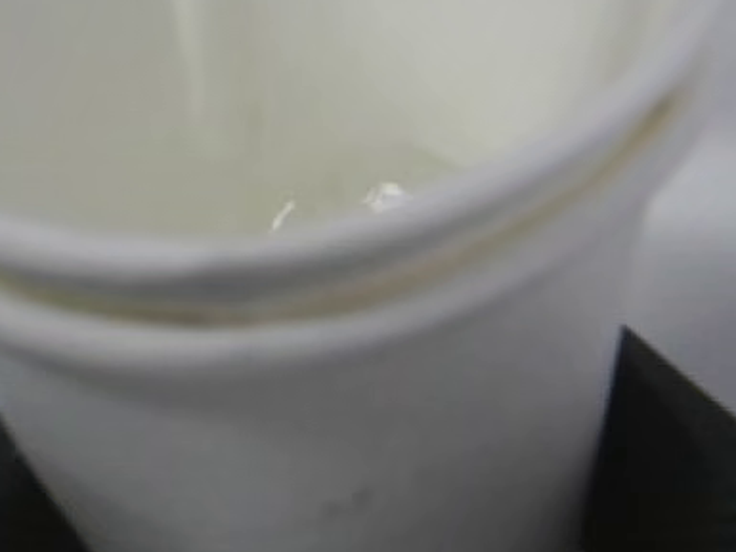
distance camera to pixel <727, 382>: 17.1cm
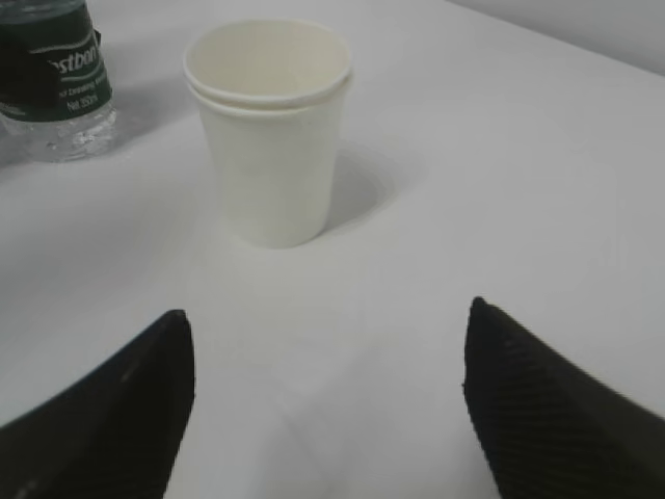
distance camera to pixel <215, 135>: 21.0cm
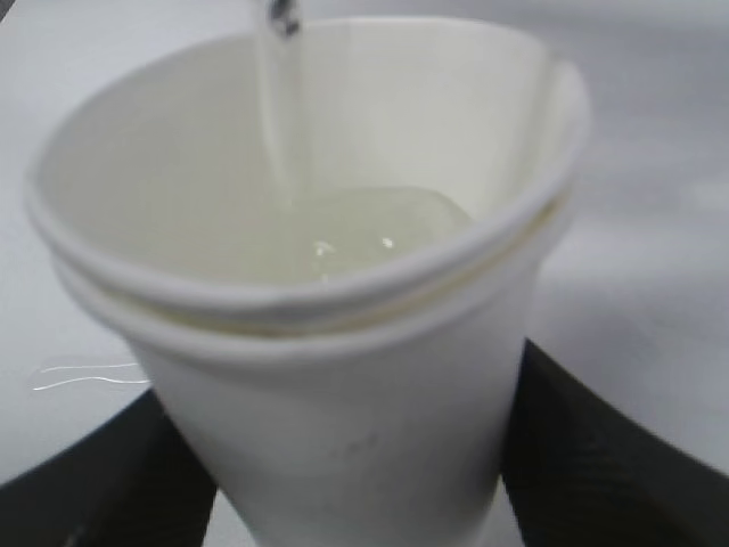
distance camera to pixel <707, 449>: 15.1cm
